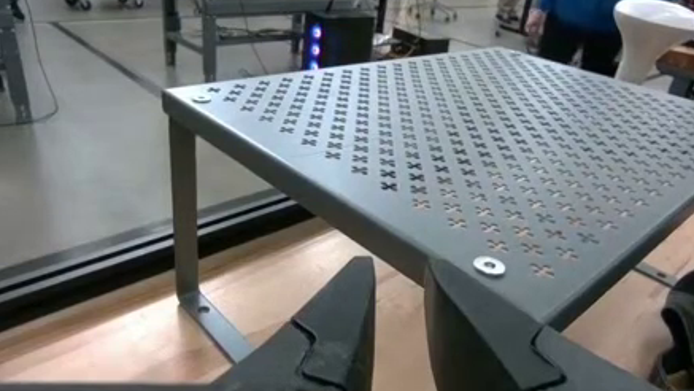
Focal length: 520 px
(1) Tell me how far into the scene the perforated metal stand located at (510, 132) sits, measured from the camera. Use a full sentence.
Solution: The distance between the lens and the perforated metal stand located at (510, 132) is 24.4 cm.
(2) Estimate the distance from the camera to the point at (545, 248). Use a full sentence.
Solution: Looking through the camera, the point at (545, 248) is about 15.3 cm away.
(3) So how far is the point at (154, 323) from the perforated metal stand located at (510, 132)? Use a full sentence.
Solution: The estimated distance from the perforated metal stand located at (510, 132) to the point at (154, 323) is 22.7 cm.
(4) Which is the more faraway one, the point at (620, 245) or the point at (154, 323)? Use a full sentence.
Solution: Measured from the camera, the farther of the point at (620, 245) and the point at (154, 323) is the point at (154, 323).
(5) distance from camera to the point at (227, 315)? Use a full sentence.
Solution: The distance between the lens and the point at (227, 315) is 32.0 cm.
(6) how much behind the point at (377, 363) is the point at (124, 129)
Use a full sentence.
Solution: From the camera, the point at (124, 129) is more distant than the point at (377, 363) by 232.1 cm.
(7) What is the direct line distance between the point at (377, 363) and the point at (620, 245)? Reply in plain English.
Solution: Straight-line distance, the point at (377, 363) to the point at (620, 245): 16.8 cm.
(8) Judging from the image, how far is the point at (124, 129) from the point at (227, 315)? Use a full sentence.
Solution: The point at (124, 129) and the point at (227, 315) are 255.2 cm apart.
